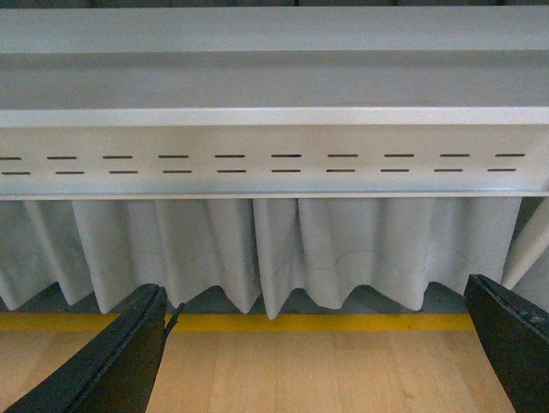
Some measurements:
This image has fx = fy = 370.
Could you estimate how far point (395, 219) is from the camera? (Unit: cm) Roughly is fine. 70 centimetres
Is point (333, 202) farther from the camera than point (115, 376), or is it the other way around? point (333, 202)
Distance between point (169, 224) and point (395, 219) please
(Unit: cm) Roughly is fine. 43 centimetres
What depth would a depth sensor at the camera report for point (169, 224)? (Unit: cm) Roughly is fine. 70 centimetres
Give me the range from the camera to point (137, 407). (Unit: cm) Roughly is fine. 8 centimetres
What distance separates point (53, 389) from the camera? (Unit: cm) Roughly is fine. 6 centimetres
How far is point (125, 403) from me, looking through this camera? (Unit: cm) Roughly is fine. 8 centimetres
How far apart are point (333, 202) and point (53, 389) in real space, point to point? (Unit: cm) Roughly is fine. 66 centimetres
